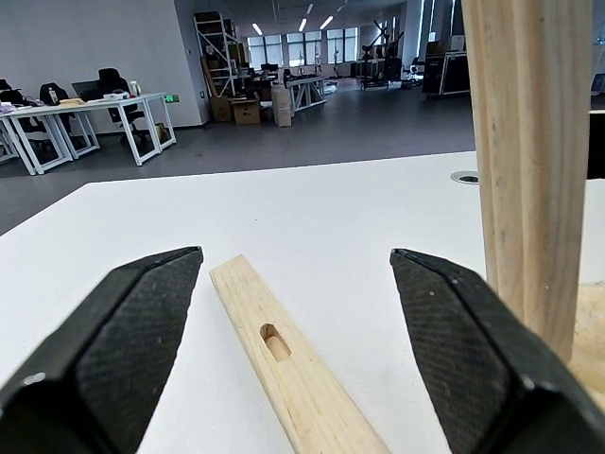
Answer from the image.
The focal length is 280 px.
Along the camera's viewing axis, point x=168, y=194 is 482 mm out.
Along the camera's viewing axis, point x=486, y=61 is 102 mm out.
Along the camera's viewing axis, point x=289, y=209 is 402 mm out.
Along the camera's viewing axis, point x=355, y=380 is 183 mm out.
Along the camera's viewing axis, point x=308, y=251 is 314 mm out.
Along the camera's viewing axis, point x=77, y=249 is 351 mm out.
